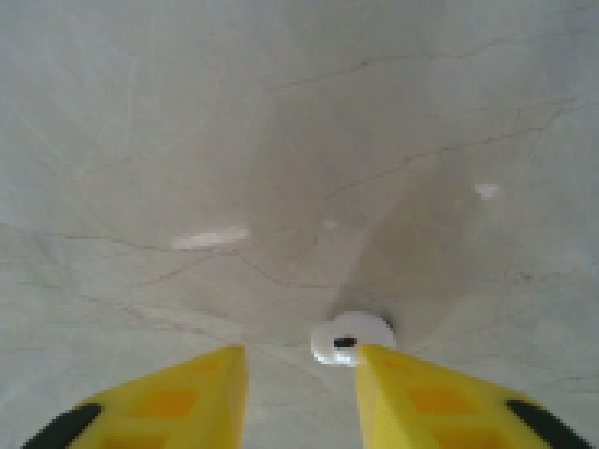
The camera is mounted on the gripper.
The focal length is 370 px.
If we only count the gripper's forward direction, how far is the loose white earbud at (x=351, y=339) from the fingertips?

about 1.2 cm

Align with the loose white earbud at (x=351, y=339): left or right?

right

